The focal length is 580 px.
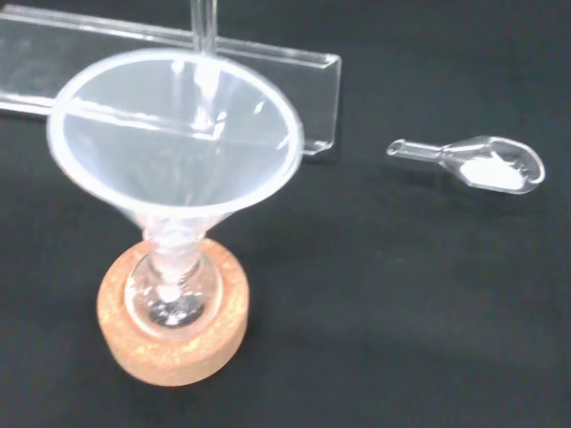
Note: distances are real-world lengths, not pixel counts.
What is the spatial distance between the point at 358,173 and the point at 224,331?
0.534ft

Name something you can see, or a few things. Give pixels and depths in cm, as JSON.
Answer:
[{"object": "flask", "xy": [172, 301], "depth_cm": 30.1}, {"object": "rack", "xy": [43, 58], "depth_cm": 44.8}, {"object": "upright tube", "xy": [204, 17], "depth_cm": 38.1}]

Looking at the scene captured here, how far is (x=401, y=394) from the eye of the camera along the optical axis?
324 millimetres

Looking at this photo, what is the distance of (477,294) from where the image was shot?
364mm

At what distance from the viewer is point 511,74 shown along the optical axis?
0.485 metres

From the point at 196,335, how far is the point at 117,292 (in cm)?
4.8

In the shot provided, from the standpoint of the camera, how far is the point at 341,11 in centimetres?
51.5

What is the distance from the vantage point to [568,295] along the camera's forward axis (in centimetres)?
36.8

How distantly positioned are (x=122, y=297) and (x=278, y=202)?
0.423 feet

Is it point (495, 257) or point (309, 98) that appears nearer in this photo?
point (495, 257)

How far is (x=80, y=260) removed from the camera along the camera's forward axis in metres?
0.355

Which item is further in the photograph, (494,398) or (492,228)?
(492,228)

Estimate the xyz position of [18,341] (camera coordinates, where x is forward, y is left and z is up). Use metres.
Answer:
(0.324, 0.147, -0.070)

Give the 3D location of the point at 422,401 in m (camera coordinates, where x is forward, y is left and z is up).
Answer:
(0.323, -0.075, -0.104)

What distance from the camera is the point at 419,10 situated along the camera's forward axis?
524 mm

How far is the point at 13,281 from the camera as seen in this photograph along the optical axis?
1.128ft

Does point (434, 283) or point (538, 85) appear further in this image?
point (538, 85)

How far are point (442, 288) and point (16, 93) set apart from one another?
32.6cm
